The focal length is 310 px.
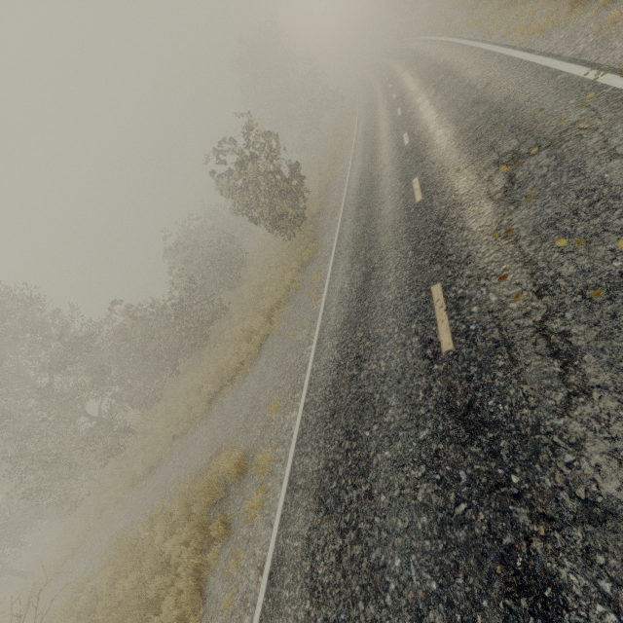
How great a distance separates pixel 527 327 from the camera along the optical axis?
3740mm

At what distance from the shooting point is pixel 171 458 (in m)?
13.3

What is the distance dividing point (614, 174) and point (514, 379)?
3.13 m

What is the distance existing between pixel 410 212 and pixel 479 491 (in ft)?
21.7

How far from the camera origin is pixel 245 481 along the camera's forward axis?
23.7 ft

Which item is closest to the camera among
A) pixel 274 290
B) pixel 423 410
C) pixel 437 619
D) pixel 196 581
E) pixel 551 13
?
pixel 437 619

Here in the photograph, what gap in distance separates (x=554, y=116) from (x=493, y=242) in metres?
3.10

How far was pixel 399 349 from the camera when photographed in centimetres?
528

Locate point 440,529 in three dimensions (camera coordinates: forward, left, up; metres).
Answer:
(3.19, -1.32, -2.23)

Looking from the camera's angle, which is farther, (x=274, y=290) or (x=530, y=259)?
(x=274, y=290)

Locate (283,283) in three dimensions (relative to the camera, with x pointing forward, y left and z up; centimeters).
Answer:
(1362, 121, 121)

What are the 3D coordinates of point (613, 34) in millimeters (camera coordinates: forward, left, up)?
(6215, -6030, 5525)

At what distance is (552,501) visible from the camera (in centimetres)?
265

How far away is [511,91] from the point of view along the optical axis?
774 cm

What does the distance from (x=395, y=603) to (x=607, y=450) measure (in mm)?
2459

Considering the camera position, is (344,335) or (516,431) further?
(344,335)

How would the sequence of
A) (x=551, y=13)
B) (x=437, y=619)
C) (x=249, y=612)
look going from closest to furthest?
(x=437, y=619) → (x=249, y=612) → (x=551, y=13)

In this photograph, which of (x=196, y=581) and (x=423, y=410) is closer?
(x=423, y=410)

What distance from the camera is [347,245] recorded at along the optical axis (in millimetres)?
10500

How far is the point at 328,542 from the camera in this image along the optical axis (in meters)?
4.20

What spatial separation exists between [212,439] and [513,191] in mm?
11070

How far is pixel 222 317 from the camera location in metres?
20.6

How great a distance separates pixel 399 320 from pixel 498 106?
6.40 meters
